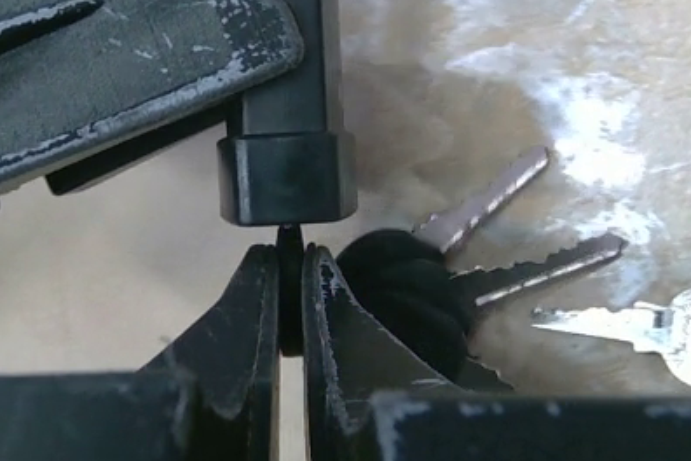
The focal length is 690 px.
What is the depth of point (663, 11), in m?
0.148
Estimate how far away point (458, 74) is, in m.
0.177
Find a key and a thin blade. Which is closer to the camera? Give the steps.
Key: at (676, 332), depth ≈ 13.5 cm
Thin blade: at (447, 229), depth ≈ 17.1 cm
Depths: 13.5 < 17.1
Answer: key
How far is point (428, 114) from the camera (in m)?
0.181
